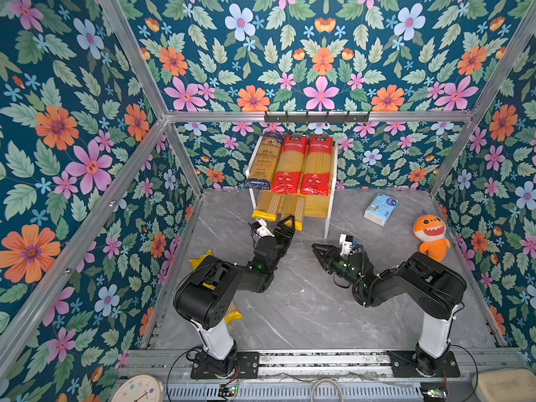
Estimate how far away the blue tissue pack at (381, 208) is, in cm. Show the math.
Physical span ≈ 10.3 cm
Opposite edges: (371, 202), (391, 215)
Span in pixels = sqrt((391 - 371)^2 + (215 - 202)^2) = 24 px
Focal length ≈ 250 px
Depth = focal length * physical span / span in pixels = 250 * 10.3 / 24 = 107.3 cm
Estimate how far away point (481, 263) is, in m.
0.96
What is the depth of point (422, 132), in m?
1.02
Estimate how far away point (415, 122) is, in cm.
99.0
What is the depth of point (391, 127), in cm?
100.7
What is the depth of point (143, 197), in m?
0.87
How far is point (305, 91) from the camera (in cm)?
88.8
